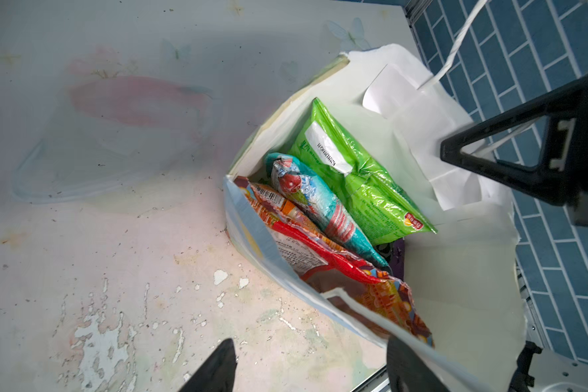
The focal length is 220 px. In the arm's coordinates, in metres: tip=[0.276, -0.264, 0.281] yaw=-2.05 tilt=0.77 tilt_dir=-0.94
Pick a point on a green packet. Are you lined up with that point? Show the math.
Green packet: pixel (377, 202)
Where the gripper would land, going straight down: (241, 286)
Offset right in the image ≈ 0.096 m
Offset up in the image ≈ 0.082 m
Image right, in the arm's axes = (cos(yaw), sin(yaw)) = (cos(-2.05), sin(-2.05)) = (-0.461, -0.887)
Image up, in the arm's axes = (-sin(yaw), cos(yaw)) = (0.887, -0.461)
Move = offset right × image right + offset up × image up = 0.096 × (-0.461, -0.887) + 0.082 × (0.887, -0.461) = (0.028, -0.123) m
New position = tip + move = (0.276, -0.264) + (0.028, -0.123) = (0.304, -0.387) m
Length of the move = √(0.028² + (-0.123)²) = 0.126 m
Lined up (within 0.02 m)? 0.126 ≥ 0.02, so no
